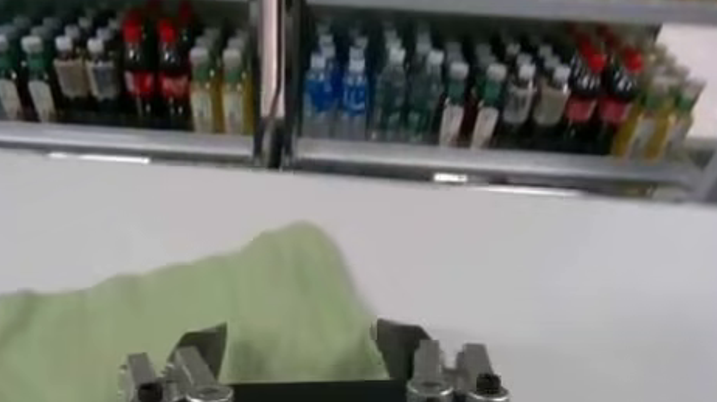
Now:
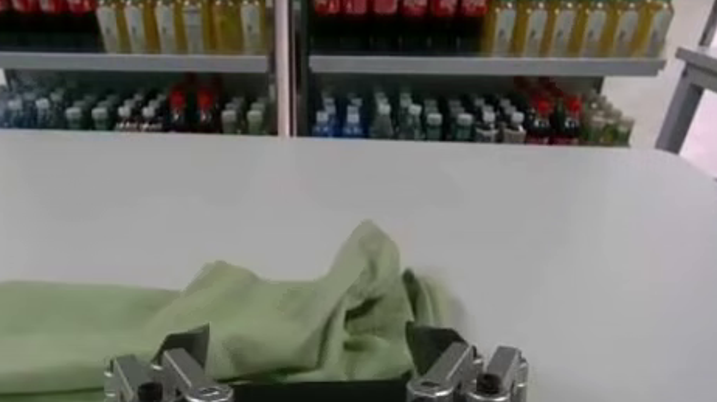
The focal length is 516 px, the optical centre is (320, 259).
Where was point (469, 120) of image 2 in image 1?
[501, 74]
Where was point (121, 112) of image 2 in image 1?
[60, 44]
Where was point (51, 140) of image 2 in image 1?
out of view
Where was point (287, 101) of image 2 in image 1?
[274, 40]
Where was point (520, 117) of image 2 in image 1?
[565, 72]
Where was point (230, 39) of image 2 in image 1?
out of view
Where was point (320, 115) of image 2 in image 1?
[315, 59]
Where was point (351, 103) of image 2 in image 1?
[355, 44]
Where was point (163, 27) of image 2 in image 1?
out of view
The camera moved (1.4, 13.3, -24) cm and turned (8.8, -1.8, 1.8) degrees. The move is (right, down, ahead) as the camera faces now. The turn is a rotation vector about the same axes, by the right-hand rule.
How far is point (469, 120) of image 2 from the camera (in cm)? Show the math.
In image 1: (501, 74)
Lens distortion: small
Without the rotation = (501, 74) rotated by (-8.8, 1.8, -1.8) degrees = (507, 152)
Disparity in x = 507 − 469 = 38 px
Pixels from centre = 507 − 320 = 187 px
Depth = (focal length × move right − pixels from centre × move ahead) / disparity = (516 × 1.4 − 187 × (-24)) / 38 = (722.4 − (-4488)) / 38 = 5210.4 / 38 = 137.1 cm
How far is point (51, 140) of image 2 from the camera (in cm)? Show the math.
In image 1: out of view, so can't triangulate
Depth ≈ 56.4 cm
